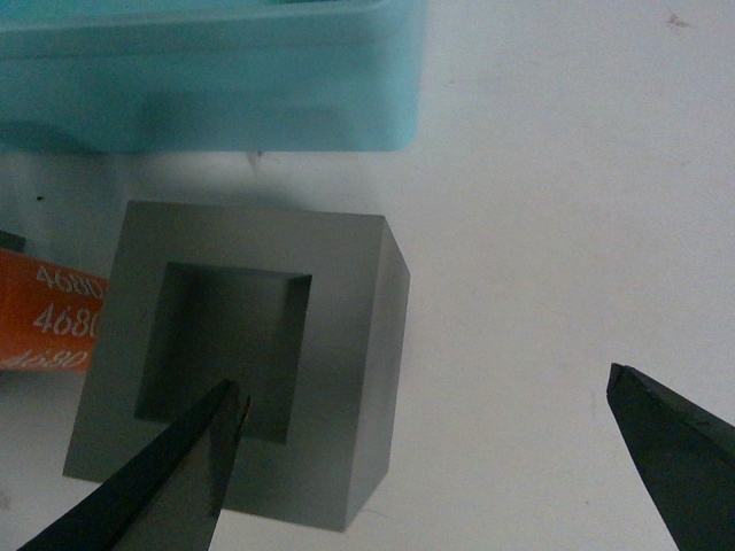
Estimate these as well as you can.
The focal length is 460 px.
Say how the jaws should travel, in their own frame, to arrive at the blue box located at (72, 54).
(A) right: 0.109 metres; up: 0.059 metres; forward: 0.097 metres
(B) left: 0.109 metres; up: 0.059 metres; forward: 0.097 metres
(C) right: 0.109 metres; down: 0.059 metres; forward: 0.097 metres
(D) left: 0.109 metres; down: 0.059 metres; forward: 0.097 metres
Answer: (B)
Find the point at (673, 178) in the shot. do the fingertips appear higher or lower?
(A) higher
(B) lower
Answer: (B)
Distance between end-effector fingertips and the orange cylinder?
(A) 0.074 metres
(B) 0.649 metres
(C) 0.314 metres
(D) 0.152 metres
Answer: (D)
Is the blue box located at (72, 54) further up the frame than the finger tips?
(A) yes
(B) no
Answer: (A)
